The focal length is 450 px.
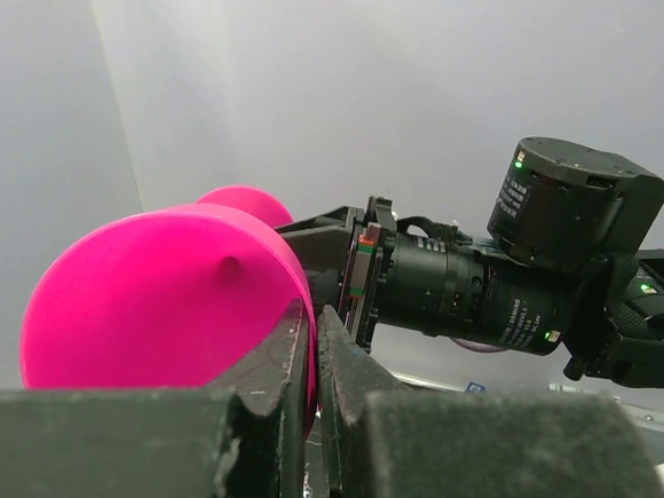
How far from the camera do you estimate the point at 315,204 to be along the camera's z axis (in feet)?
2.209

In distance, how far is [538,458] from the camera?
0.031m

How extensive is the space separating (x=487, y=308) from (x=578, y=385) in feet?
1.799

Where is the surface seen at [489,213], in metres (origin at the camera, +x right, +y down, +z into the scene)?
(0.203, -0.046, 0.584)

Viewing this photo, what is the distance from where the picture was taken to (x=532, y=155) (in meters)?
0.215

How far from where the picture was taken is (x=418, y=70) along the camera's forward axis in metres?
0.531

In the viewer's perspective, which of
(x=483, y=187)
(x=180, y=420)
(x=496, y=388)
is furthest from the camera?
(x=496, y=388)

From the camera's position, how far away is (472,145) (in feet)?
1.814

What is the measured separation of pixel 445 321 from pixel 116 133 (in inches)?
28.15

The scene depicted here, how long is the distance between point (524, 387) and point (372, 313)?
22.77 inches

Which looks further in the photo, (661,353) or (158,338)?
(661,353)

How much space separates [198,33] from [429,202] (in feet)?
1.283

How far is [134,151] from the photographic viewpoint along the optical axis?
0.772 meters

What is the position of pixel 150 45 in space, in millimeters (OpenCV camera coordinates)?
(-268, -301, 655)

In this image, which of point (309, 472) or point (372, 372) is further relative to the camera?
point (309, 472)

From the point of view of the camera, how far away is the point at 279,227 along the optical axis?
0.829ft

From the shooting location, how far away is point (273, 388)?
0.080 metres

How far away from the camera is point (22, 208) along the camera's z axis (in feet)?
2.080

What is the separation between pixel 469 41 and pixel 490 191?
0.178 meters

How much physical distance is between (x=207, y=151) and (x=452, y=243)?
1.765 feet

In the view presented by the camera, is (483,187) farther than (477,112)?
Yes

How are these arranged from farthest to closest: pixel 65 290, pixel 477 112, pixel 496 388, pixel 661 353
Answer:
pixel 496 388 > pixel 477 112 > pixel 661 353 > pixel 65 290

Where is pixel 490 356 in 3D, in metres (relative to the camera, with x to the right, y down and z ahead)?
(0.248, 0.169, 0.703)
